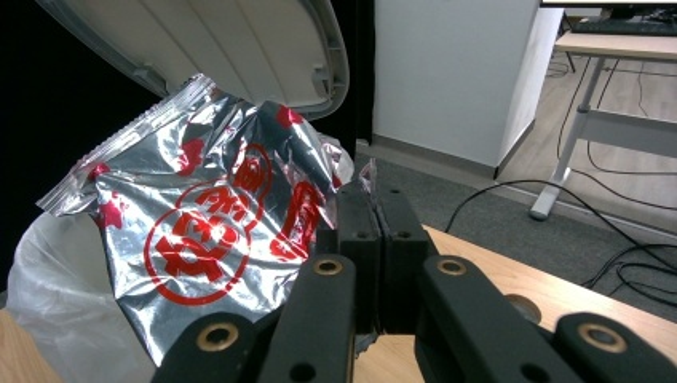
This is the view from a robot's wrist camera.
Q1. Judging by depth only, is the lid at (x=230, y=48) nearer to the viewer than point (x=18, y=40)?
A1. yes

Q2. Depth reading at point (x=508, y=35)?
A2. about 56.3 in

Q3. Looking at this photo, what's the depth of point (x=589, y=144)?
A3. about 78.7 in

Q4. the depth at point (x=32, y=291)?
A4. about 6.8 in

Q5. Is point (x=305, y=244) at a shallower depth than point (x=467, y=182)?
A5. yes

